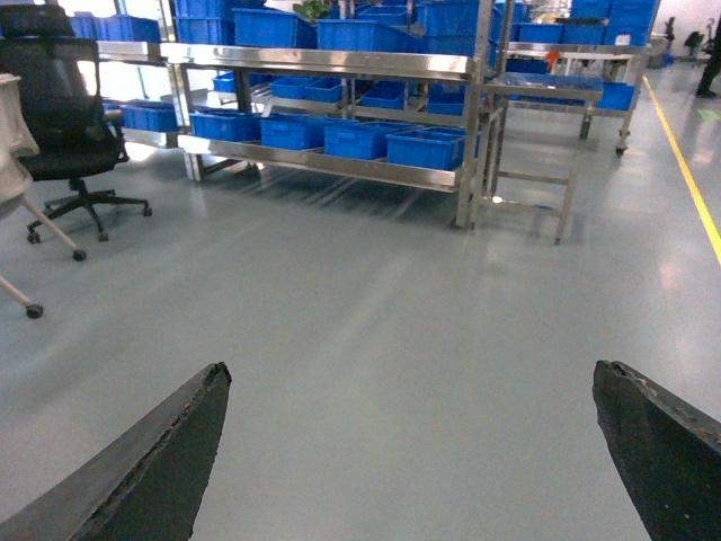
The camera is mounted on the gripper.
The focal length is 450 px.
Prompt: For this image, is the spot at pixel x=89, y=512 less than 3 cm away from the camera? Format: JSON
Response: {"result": false}

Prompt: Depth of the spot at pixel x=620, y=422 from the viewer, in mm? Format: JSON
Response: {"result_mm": 91}

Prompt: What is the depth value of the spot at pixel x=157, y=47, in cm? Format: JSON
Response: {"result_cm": 269.9}

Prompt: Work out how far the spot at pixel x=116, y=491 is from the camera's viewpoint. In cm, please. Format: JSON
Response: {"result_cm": 6.4}

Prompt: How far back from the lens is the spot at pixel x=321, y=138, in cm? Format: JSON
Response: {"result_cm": 281.7}

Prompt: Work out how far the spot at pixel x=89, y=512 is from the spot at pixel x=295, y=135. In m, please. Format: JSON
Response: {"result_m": 2.756}

